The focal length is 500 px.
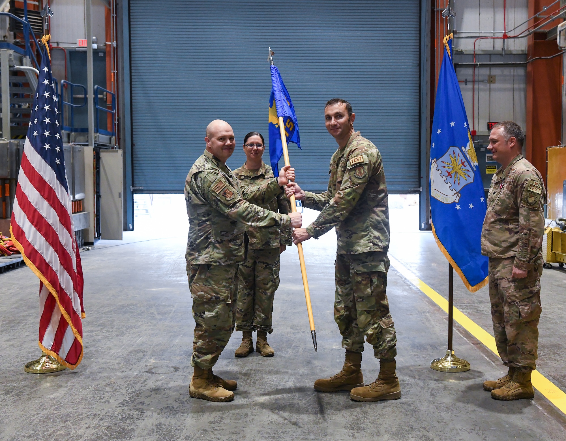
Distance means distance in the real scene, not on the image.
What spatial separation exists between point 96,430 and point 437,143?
3325 mm

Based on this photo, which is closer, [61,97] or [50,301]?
[50,301]

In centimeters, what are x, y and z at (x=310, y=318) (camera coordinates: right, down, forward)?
(19, 67, 338)

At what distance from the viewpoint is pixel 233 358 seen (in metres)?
4.31

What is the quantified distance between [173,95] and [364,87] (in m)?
5.20

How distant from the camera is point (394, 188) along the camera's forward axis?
543 inches

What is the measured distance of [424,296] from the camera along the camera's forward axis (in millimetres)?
6449

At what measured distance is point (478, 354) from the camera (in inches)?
169

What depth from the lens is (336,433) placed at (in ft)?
9.53

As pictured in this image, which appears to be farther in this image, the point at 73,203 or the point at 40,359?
the point at 73,203

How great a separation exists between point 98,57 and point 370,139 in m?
7.86

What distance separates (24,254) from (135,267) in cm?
474

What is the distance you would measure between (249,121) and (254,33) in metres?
2.35

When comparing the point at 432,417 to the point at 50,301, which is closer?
the point at 432,417

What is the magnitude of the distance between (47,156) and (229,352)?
7.45ft

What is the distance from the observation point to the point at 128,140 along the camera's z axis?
13523mm

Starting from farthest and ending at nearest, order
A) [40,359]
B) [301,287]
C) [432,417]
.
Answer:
[301,287], [40,359], [432,417]

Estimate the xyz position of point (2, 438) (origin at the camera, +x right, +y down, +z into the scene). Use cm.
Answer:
(-161, 125, 286)

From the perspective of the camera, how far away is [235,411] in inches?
127

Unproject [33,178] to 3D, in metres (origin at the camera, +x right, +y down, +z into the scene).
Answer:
(-2.00, -0.33, 3.99)

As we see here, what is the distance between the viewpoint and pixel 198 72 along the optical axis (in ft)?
44.1

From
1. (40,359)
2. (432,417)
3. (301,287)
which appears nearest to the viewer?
(432,417)

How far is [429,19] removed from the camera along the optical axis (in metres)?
13.4
